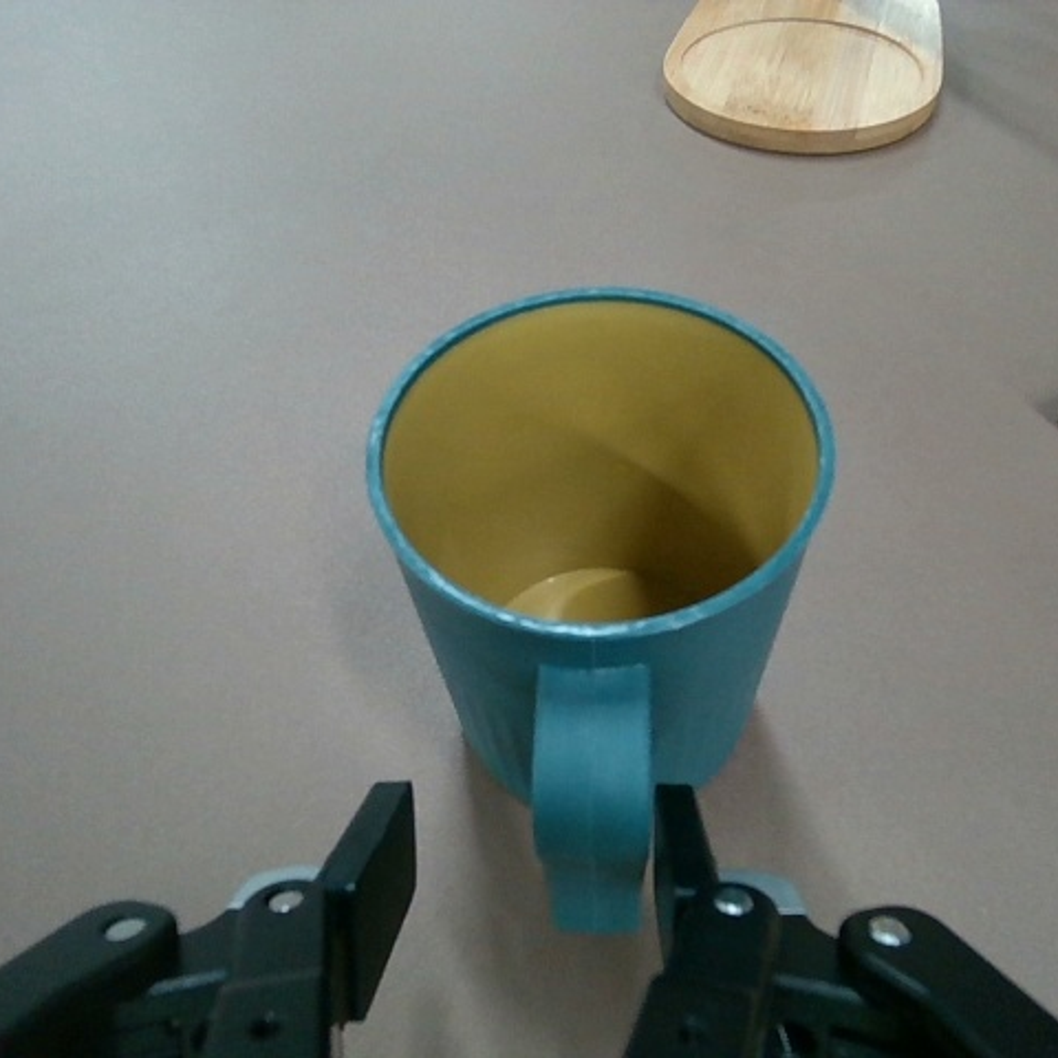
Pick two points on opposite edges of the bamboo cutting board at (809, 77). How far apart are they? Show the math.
Actual span ≈ 13.6 cm
Endpoints: (664, 77), (942, 77)
Span in pixels = 942 - 664 = 278 px
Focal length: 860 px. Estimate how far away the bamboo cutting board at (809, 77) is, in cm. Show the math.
Depth = focal length · actual span / span in pixels = 860 · 13.6 / 278 = 42.1 cm
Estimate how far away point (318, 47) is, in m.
0.480
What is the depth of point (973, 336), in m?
0.314
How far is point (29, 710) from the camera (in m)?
0.229
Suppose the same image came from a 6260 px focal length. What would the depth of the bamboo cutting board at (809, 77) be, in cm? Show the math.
Depth = focal length · actual span / span in pixels = 6260 · 13.6 / 278 = 306.2 cm
